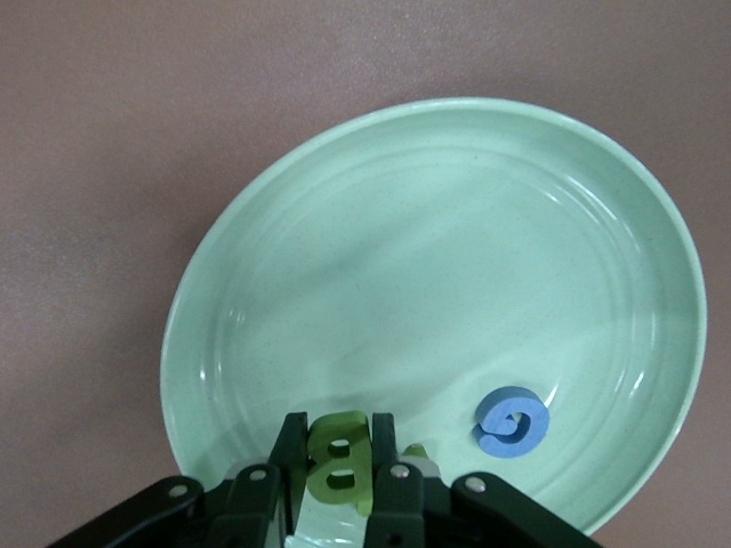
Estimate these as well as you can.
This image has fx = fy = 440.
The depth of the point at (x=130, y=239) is sixteen centimetres.
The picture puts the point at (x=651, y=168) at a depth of seventeen centimetres.
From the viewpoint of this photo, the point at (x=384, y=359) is eighteen centimetres away.
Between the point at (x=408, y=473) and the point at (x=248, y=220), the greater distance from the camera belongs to the point at (x=248, y=220).
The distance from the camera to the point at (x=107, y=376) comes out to seventeen centimetres.
